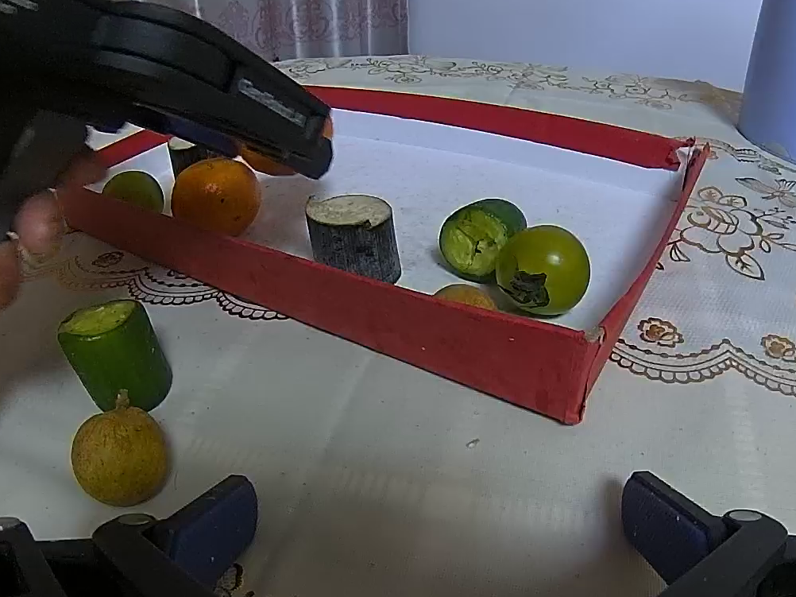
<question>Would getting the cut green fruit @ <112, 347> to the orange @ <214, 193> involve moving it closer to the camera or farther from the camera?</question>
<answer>Farther.</answer>
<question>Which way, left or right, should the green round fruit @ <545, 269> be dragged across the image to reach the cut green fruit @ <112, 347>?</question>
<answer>Left.</answer>
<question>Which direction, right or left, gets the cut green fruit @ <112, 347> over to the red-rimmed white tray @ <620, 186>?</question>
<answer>Right.</answer>
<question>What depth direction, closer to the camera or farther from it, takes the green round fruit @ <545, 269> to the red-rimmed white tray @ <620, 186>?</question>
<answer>Farther.</answer>
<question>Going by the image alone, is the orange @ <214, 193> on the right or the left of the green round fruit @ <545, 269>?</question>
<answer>Left.</answer>
